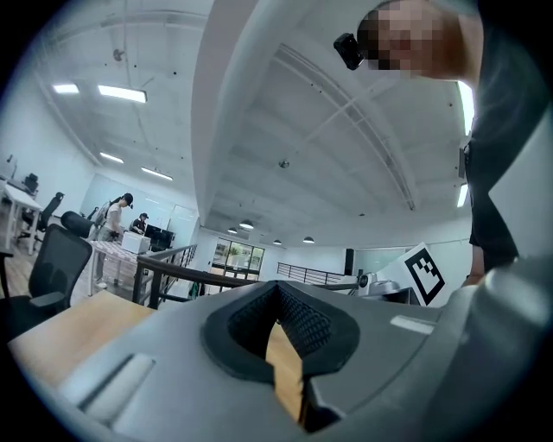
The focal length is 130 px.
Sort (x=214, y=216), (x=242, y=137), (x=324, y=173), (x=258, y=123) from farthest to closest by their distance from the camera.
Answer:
1. (x=214, y=216)
2. (x=324, y=173)
3. (x=242, y=137)
4. (x=258, y=123)

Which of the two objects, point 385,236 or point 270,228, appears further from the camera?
point 270,228

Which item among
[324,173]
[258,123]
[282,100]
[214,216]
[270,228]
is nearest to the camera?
[282,100]

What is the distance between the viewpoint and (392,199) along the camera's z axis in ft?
11.513

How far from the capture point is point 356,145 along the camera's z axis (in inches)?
87.17

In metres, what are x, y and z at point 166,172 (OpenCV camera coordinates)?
(-4.534, -1.914, 4.250)

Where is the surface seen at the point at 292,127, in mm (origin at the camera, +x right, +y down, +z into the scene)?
(300, -1760, 2200)

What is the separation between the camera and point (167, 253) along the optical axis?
49.65 inches

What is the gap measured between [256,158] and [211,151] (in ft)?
6.836

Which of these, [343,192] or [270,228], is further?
[270,228]

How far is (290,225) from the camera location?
7.714 m

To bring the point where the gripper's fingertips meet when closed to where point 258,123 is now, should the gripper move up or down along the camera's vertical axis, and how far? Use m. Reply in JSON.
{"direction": "up", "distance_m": 1.931}

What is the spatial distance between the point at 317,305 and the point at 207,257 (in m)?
7.275

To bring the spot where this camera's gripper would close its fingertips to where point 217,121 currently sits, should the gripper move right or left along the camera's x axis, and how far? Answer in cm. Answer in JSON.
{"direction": "left", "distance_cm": 52.6}

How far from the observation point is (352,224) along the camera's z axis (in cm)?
537.7

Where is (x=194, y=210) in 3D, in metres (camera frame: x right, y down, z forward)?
(-3.199, -0.333, 4.607)

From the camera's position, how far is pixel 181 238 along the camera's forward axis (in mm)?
4092

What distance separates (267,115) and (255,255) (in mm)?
6773

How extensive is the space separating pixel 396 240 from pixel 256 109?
584.9 centimetres

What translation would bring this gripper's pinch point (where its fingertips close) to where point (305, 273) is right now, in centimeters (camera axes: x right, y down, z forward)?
(153.2, 289.6, 654.0)

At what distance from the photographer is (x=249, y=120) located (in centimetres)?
216.9

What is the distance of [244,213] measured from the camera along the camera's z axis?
7.051 m

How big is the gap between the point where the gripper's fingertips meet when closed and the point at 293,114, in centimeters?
263.9

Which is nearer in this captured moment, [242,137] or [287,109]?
[287,109]

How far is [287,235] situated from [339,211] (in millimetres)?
3264

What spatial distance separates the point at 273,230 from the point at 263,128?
238.63 inches

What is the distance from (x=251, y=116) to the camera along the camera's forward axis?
2072mm
